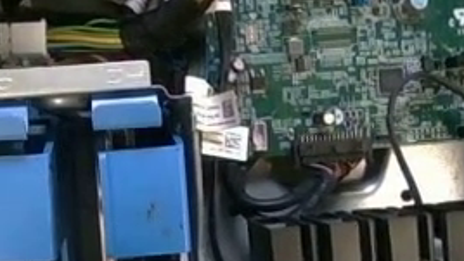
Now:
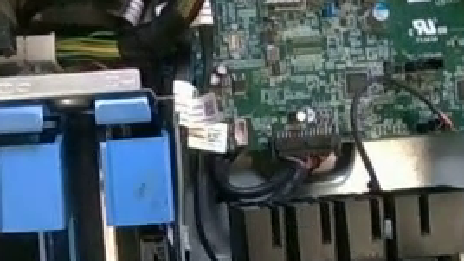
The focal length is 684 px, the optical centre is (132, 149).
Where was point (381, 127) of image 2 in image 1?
[419, 130]
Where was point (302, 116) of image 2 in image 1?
[329, 118]
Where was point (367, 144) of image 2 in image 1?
[405, 149]
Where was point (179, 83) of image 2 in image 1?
[192, 80]
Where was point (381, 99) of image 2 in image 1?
[419, 98]
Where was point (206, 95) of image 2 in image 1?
[224, 94]
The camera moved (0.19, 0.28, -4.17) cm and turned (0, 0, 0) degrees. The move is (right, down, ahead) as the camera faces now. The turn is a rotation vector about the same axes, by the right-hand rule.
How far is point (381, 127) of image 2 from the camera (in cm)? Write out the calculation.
In image 1: (419, 130)
Lens distortion: small
With the camera's turn undone = (419, 130) rotated by (0, 0, 0) degrees = (419, 130)
Disparity in x = 419 - 381 = 38 px
Pixels from centre = 419 - 132 = 287 px
Depth = (focal length × move right - pixels from centre × move ahead) / disparity = (684 × 0.19 - 287 × (-4.17)) / 38 = (129.96 - (-1196.79)) / 38 = 1326.75 / 38 = 34.9 cm
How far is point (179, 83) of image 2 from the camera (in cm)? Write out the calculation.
In image 1: (192, 80)
Lens distortion: small
With the camera's turn undone = (192, 80) rotated by (0, 0, 0) degrees = (192, 80)
Disparity in x = 192 - 179 = 13 px
Pixels from centre = 192 - 132 = 60 px
Depth = (focal length × move right - pixels from centre × move ahead) / disparity = (684 × 0.19 - 60 × (-4.17)) / 13 = (129.96 - (-250.2)) / 13 = 380.16 / 13 = 29.2 cm
